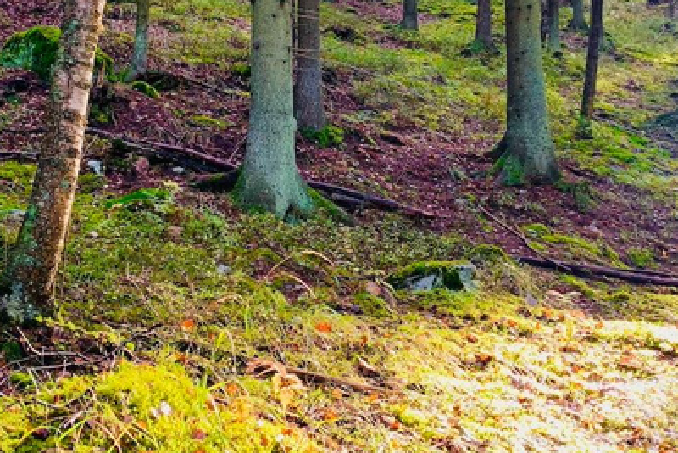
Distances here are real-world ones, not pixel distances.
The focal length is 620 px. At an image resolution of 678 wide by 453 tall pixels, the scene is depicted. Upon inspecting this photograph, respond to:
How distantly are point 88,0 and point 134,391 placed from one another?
7.16ft

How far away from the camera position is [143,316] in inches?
165

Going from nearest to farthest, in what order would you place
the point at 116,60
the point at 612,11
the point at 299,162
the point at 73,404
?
the point at 73,404 < the point at 299,162 < the point at 116,60 < the point at 612,11

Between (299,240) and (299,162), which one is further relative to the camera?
(299,162)

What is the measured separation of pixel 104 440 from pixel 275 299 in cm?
211

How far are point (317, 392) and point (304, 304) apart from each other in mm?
1357

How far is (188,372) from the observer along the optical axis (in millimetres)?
3675

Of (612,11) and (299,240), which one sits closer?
(299,240)

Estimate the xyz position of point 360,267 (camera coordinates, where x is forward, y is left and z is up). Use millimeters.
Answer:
(6303, -218, -394)

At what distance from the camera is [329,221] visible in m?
7.16

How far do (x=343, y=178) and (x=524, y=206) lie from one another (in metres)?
2.78

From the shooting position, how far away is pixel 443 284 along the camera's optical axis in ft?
20.4

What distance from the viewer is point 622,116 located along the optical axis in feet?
50.8

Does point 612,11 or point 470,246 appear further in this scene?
point 612,11

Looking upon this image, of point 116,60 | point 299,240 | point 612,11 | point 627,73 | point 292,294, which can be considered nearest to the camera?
point 292,294

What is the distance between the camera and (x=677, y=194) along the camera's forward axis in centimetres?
1118

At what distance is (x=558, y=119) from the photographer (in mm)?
13891

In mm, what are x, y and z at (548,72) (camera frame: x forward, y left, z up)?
(17325, -6013, 4447)

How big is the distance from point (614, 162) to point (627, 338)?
7447 mm

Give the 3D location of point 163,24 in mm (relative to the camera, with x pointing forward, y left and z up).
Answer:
(13767, 3985, 4607)

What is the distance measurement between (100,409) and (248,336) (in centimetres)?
131

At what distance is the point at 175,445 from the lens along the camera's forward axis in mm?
2942

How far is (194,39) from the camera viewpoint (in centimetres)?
1306
